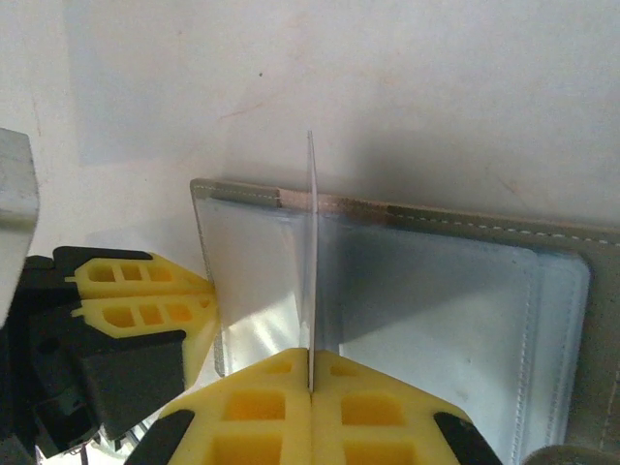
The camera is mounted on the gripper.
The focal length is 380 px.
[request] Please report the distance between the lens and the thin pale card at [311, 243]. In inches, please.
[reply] 5.1 in
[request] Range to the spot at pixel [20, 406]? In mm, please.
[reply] 112 mm
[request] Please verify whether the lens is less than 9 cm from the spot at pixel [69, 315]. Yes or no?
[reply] No
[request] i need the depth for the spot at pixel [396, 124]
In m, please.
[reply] 0.107 m
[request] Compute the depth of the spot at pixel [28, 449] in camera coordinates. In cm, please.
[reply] 10.7 cm
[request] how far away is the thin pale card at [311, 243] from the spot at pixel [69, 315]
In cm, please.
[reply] 8.7 cm
